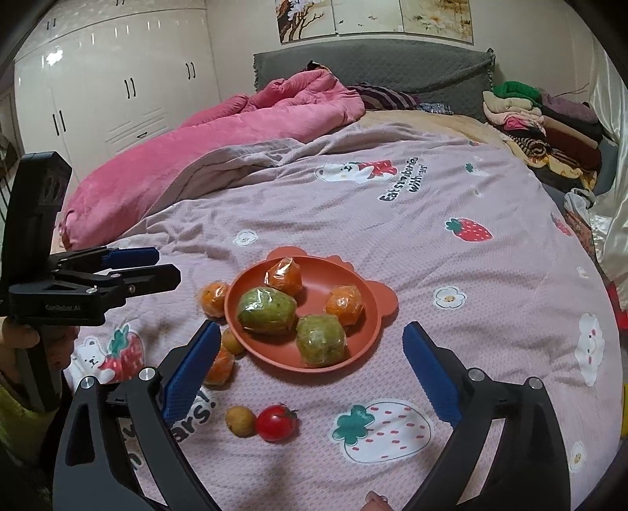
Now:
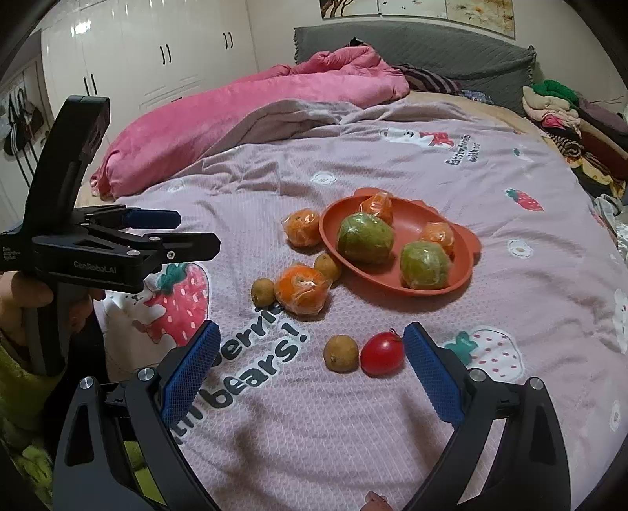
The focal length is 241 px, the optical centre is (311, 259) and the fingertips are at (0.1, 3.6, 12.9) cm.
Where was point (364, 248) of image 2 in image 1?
[259, 325]
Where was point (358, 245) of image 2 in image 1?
[253, 323]
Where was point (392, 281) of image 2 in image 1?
[290, 354]
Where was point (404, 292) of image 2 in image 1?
[293, 371]
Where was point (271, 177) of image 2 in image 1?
[199, 239]
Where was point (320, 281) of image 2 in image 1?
[222, 357]
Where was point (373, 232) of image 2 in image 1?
[266, 309]
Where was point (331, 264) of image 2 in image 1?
[233, 339]
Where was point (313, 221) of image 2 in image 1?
[220, 295]
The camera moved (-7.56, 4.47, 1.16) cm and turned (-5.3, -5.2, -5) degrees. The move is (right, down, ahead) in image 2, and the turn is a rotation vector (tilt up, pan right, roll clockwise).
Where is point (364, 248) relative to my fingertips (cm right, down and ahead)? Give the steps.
Same point in image 1: (259, 325)
Lens distortion: small
With the camera's turn undone = (259, 325) rotated by (5.3, 5.2, 5) degrees = (278, 297)
Shift in x = 278 - 364 = -86 px
Pixels from centre = 278 - 311 = -33 px
Depth = (focal length * move right - pixels from centre * move ahead) / shift = (241 * (-7.56) - (-33) * 1.16) / (-86) = (-1821.96 - (-38.28)) / (-86) = -1783.68 / (-86) = 20.7 cm
Right of the camera = (x - centre x) * depth / focal length = (364 - 311) * 20.7 / 241 = 4.6 cm
Down from the camera = (y - centre y) * depth / focal length = (248 - 259) * 20.7 / 241 = -0.9 cm
Offset = (right, down, depth) - fingertips = (4.6, -0.9, 20.7) - (0.1, 3.6, 12.9) = (4.5, -4.5, 7.8) cm
Between the fingers? no
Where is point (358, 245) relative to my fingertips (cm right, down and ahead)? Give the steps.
Same point in image 1: (253, 323)
Lens distortion: small
With the camera's turn undone = (253, 323) rotated by (5.3, 5.2, 5) degrees = (272, 295)
Shift in x = 272 - 358 = -86 px
Pixels from centre = 272 - 311 = -39 px
Depth = (focal length * move right - pixels from centre * move ahead) / shift = (241 * (-7.56) - (-39) * 1.16) / (-86) = (-1821.96 - (-45.24)) / (-86) = -1776.72 / (-86) = 20.7 cm
Right of the camera = (x - centre x) * depth / focal length = (358 - 311) * 20.7 / 241 = 4.0 cm
Down from the camera = (y - centre y) * depth / focal length = (245 - 259) * 20.7 / 241 = -1.2 cm
Offset = (right, down, depth) - fingertips = (4.0, -1.2, 20.7) - (0.1, 3.6, 12.9) = (3.9, -4.8, 7.8) cm
Between the fingers? no
